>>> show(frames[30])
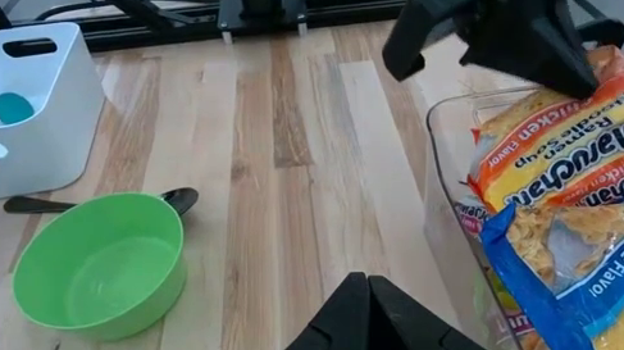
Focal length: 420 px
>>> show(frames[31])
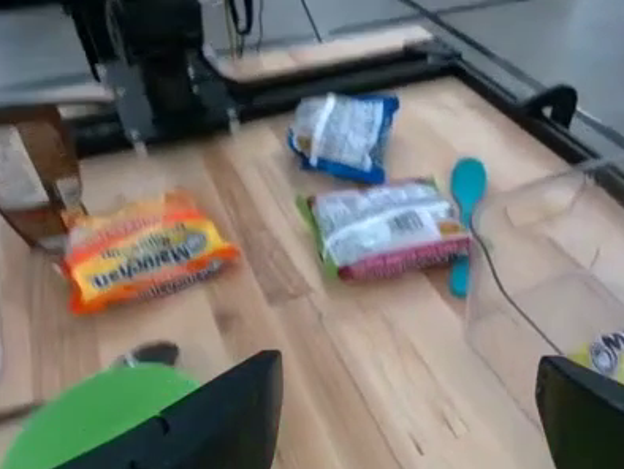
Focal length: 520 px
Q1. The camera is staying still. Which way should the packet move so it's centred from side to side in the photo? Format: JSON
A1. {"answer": "right"}

